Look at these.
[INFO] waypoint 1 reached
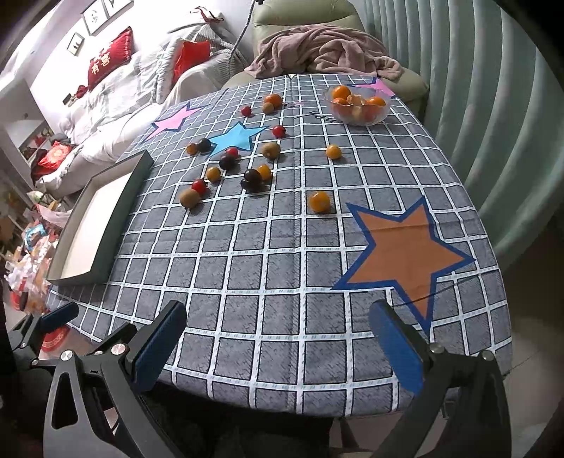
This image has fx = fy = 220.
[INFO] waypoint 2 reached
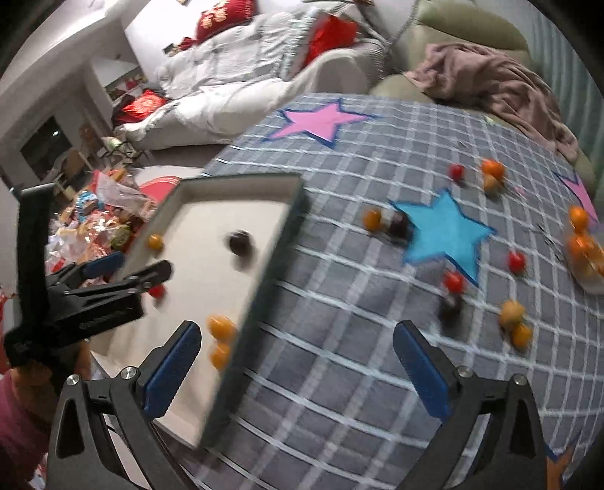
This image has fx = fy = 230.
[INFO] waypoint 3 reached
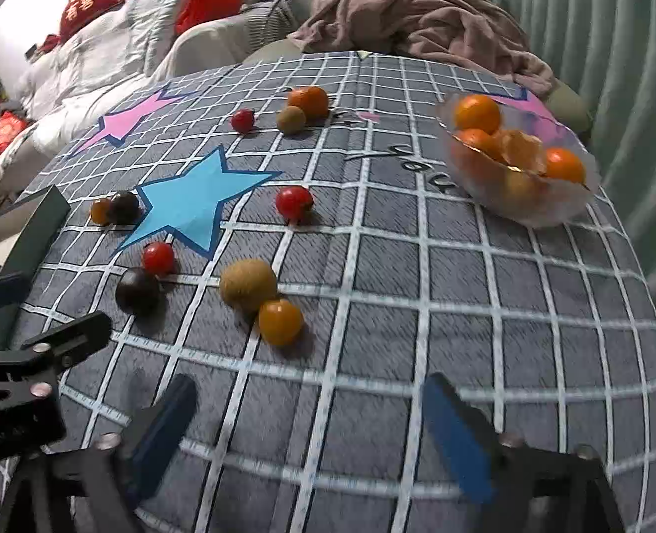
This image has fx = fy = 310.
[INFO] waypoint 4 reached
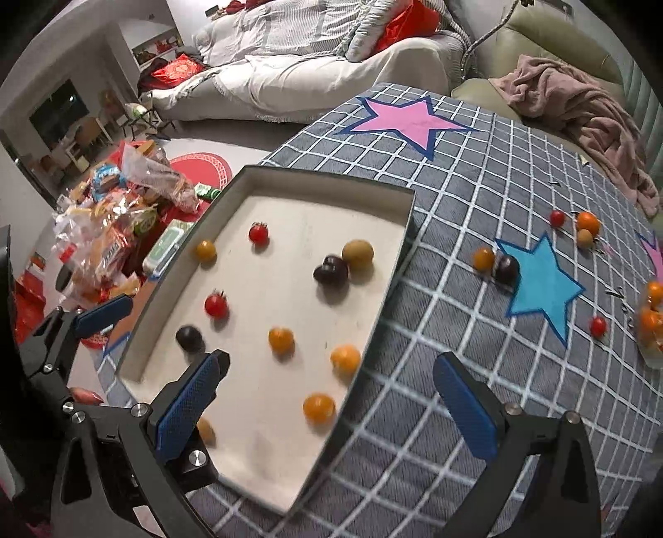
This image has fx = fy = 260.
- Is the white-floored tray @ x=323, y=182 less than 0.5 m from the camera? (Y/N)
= Y.
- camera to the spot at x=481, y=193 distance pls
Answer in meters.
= 0.253
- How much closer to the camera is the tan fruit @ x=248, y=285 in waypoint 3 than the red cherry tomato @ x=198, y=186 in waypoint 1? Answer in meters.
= 0.152
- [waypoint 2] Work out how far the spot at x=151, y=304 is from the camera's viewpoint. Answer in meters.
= 0.237
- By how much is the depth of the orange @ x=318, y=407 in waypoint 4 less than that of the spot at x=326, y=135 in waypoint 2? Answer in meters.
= 0.195
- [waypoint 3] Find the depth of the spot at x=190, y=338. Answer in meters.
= 0.139
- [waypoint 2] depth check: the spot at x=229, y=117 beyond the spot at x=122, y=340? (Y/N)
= Y.
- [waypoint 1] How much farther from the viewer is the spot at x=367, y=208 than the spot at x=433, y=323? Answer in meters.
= 0.081
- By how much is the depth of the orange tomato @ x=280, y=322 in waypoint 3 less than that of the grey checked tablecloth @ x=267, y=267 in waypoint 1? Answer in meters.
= 0.085
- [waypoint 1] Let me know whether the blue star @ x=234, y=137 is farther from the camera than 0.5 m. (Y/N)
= N.
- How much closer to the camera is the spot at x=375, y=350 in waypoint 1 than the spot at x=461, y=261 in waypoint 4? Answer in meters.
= 0.069
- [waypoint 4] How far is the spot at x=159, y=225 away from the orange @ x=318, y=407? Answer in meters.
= 0.607
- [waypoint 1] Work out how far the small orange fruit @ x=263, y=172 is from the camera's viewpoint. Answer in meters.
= 0.273
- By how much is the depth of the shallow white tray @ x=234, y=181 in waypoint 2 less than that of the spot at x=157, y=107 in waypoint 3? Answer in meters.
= 0.084
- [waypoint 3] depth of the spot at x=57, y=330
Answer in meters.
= 0.089
